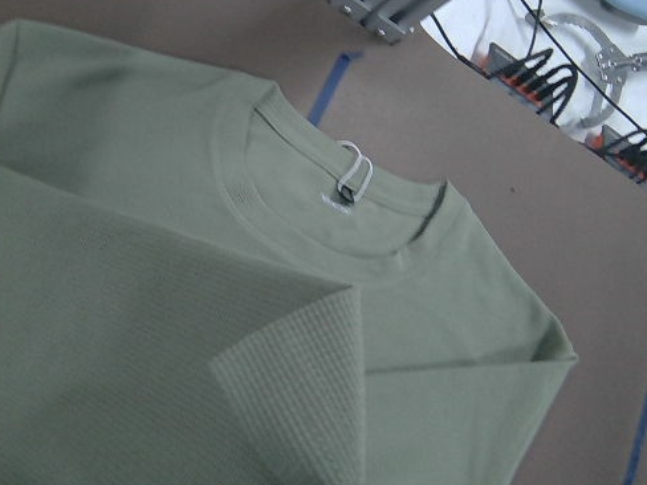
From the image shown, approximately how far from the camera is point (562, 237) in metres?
0.547

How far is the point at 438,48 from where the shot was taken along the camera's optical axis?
0.507m

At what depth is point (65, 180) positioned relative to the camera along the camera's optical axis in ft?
1.217

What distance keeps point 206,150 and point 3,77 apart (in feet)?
0.426

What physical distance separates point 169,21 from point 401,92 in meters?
0.186

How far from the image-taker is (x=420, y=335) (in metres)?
0.474

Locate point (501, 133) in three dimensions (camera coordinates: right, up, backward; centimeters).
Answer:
(15.2, 9.3, -52.9)

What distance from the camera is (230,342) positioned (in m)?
0.222

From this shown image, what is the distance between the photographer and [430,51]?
50.4 cm

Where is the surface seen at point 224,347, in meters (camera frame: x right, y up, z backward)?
(-0.035, -0.038, -0.222)

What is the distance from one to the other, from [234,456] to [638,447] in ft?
1.586

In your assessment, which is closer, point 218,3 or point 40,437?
point 40,437

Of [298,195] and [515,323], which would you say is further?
[515,323]

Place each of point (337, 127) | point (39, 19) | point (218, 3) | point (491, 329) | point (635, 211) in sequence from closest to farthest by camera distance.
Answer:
1. point (39, 19)
2. point (218, 3)
3. point (337, 127)
4. point (491, 329)
5. point (635, 211)

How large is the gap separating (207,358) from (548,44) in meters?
0.618

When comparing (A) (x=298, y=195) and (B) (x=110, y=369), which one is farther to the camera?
(A) (x=298, y=195)

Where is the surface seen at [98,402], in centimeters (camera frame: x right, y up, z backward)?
(-8.7, -6.2, -23.7)

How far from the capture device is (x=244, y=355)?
18.8 cm

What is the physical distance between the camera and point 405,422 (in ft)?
1.500

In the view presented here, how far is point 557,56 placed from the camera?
69.8 centimetres

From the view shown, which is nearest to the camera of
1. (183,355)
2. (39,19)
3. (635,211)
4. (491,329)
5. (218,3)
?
(183,355)

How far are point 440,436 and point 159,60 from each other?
33.8cm

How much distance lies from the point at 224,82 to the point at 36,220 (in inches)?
7.60
